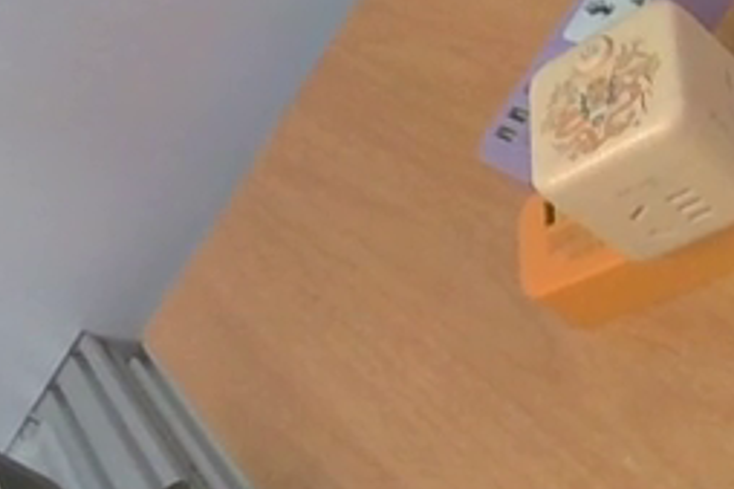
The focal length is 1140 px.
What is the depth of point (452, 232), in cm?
53.8
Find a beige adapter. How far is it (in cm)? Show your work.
Location: (648, 128)
Edges: (589, 38), (707, 234)
Size in the image = sqrt((707 - 589)**2 + (234 - 38)**2) = 229 px
Real size ~ 7.4 cm
Depth = focal length * real size / size in the image = 1140 * 7.4 / 229 = 36.8 cm
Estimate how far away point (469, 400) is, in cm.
48.4
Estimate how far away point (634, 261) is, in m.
0.403
